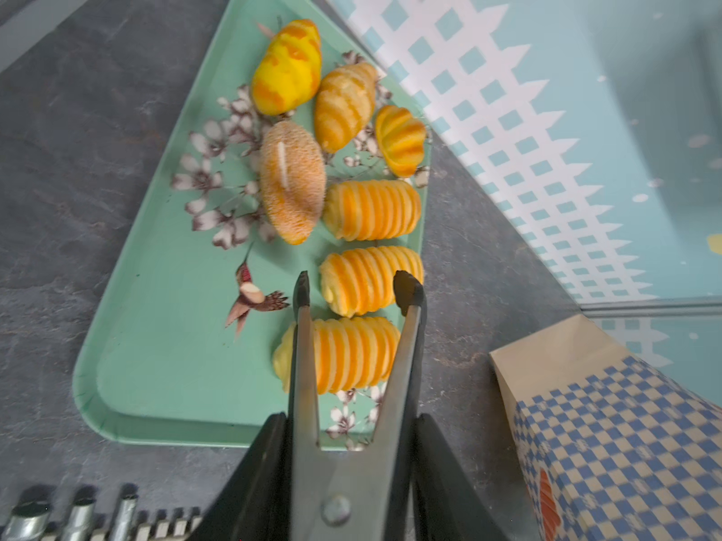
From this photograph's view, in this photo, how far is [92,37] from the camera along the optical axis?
22.6 cm

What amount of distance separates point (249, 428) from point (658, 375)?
0.466 metres

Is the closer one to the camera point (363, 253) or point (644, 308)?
point (363, 253)

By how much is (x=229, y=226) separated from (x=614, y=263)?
2.800 ft

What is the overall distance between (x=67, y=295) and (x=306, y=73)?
0.275 metres

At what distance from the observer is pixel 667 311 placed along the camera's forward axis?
2.604 feet

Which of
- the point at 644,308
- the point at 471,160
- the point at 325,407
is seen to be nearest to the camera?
the point at 325,407

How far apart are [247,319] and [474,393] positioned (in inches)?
14.99

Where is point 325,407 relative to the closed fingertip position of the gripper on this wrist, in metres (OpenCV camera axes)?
(-0.033, 0.084, 0.219)

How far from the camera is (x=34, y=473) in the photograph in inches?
7.16

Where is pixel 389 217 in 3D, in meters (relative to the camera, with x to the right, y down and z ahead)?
(0.032, -0.058, 0.351)

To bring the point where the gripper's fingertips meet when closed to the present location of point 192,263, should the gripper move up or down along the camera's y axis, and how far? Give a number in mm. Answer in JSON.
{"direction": "up", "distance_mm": 54}

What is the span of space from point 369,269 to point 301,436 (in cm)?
25.2

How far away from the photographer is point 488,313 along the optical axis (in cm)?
55.4

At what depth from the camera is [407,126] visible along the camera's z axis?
38.9 cm

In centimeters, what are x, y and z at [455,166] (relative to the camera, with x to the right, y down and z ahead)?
(16.7, -17.5, 54.6)

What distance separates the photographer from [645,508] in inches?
11.98

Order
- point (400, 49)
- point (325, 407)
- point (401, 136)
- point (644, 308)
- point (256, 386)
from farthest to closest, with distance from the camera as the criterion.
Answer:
point (644, 308)
point (400, 49)
point (401, 136)
point (325, 407)
point (256, 386)

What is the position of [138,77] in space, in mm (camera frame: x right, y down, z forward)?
(-189, -152, 243)

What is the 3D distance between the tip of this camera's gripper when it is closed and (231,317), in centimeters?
20.2

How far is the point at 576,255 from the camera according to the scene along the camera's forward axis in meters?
0.752

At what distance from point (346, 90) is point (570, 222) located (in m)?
0.584

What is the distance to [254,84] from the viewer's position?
288 mm

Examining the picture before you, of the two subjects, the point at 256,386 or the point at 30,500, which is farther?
the point at 256,386

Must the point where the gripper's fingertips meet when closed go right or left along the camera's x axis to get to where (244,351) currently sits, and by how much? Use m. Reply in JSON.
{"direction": "left", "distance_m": 0.100}

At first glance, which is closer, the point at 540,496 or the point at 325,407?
the point at 325,407

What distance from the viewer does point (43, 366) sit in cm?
18.9
